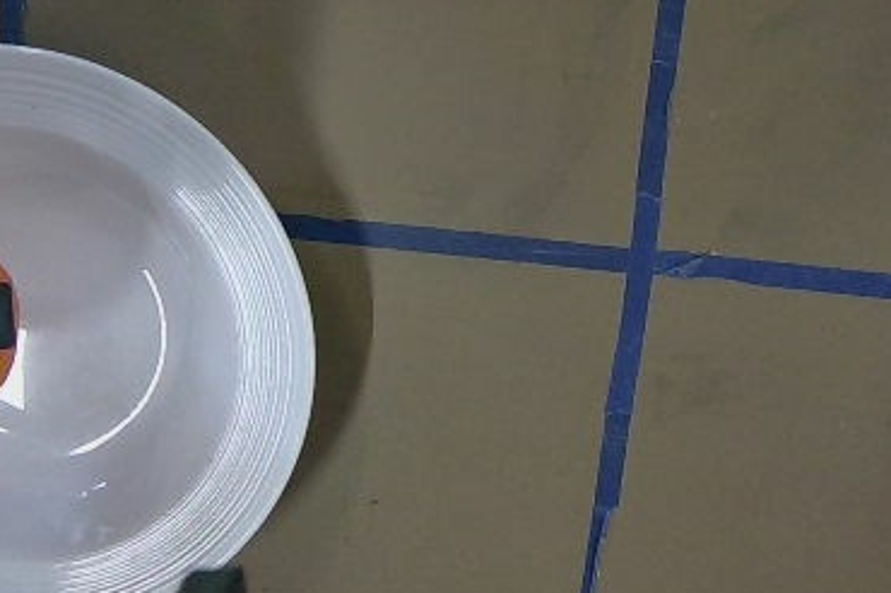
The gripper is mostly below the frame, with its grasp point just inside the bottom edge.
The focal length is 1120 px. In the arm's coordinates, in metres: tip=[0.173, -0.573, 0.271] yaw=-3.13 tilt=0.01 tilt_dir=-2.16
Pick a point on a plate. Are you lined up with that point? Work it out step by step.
Plate: pixel (133, 449)
Where the gripper would land: (527, 261)
Gap right in the image ≈ -0.155 m
Gap up in the image ≈ -0.069 m
Image right, in the arm's axes = (cos(yaw), sin(yaw)) = (cos(-3.13), sin(-3.13)) = (-1.000, -0.012)
Image up, in the arm's axes = (-sin(yaw), cos(yaw)) = (0.012, -1.000)
Move = gap right * image right + gap up * image up = -0.155 * (-1.000, -0.012) + (-0.069) * (0.012, -1.000) = (0.154, 0.071) m
Goal = tip + move = (0.173, -0.573) + (0.154, 0.071) = (0.327, -0.502) m
Distance to move = sqrt(0.154^2 + 0.071^2) = 0.170 m
Lined up (within 0.02 m)? 0.170 >= 0.02, so no
